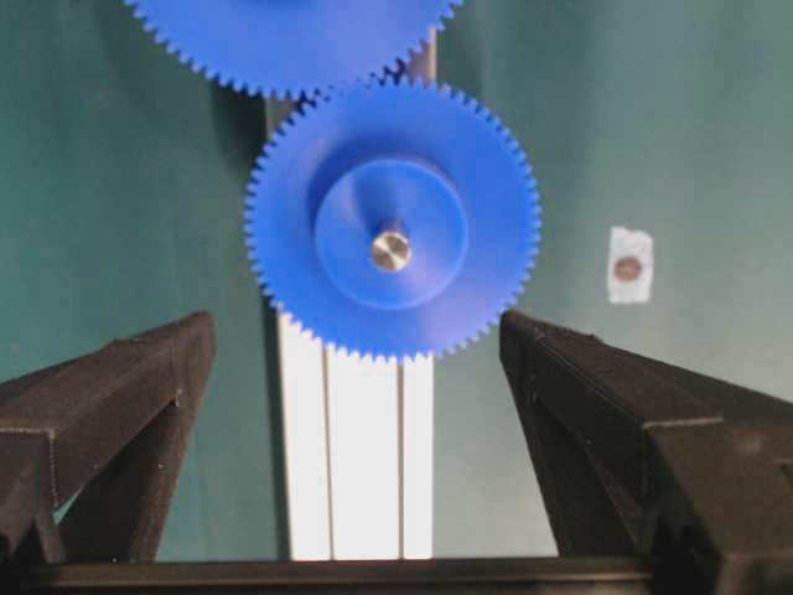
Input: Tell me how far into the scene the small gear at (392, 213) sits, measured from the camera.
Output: About 257 millimeters.
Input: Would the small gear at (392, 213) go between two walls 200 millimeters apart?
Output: Yes.
